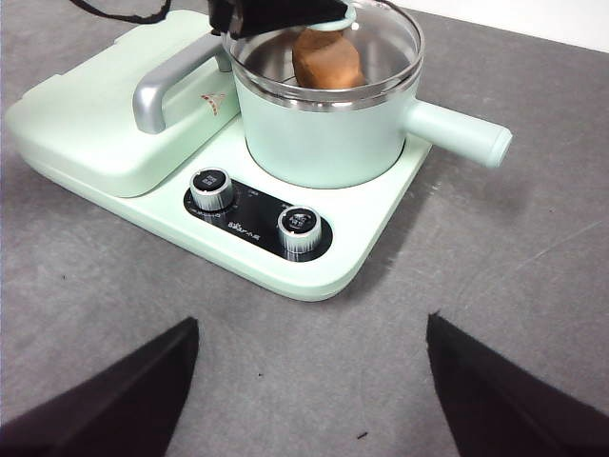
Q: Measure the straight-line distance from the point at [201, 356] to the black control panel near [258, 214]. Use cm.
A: Around 12.0 centimeters.
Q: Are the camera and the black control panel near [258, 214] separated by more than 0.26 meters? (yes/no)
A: Yes.
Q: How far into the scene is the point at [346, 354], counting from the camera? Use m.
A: Around 0.335 meters.
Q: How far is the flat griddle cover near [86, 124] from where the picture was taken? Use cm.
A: Around 37.5 centimeters.
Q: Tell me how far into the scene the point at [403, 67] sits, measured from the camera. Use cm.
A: Around 36.4 centimeters.
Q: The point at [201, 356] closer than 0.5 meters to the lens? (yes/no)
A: Yes.
